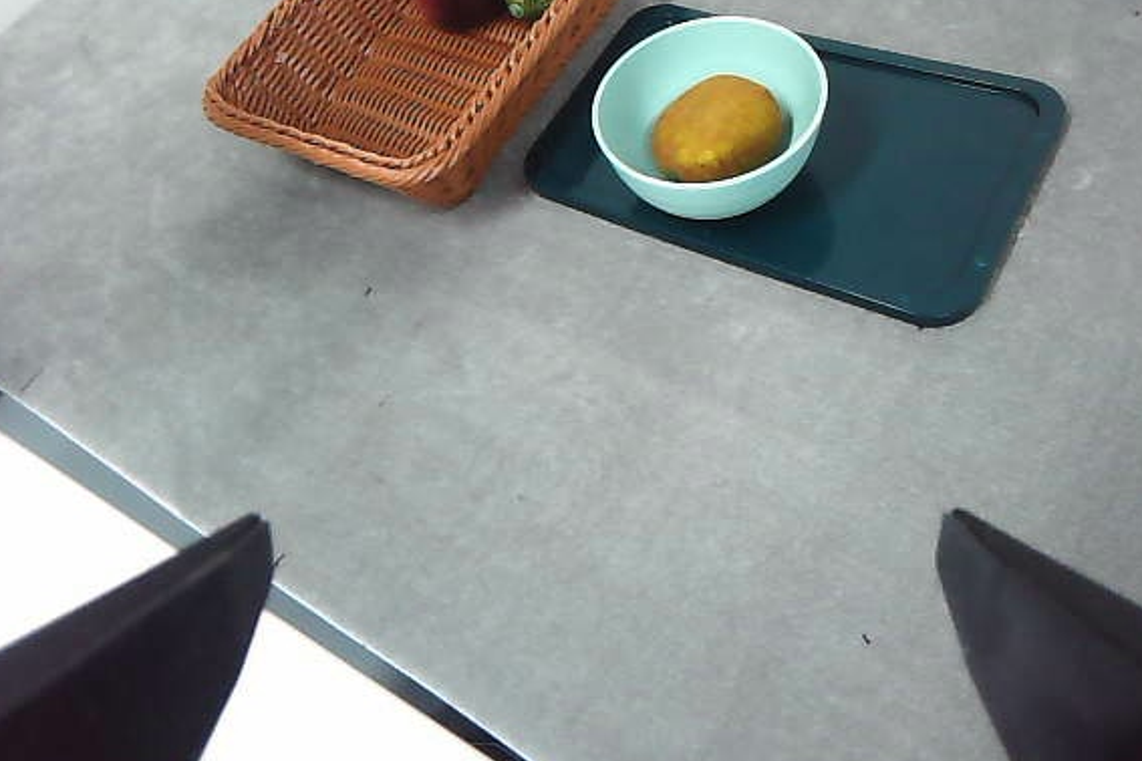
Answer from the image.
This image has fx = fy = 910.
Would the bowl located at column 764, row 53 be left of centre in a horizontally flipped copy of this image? Yes.
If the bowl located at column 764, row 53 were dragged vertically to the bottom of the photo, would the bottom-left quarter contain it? No.
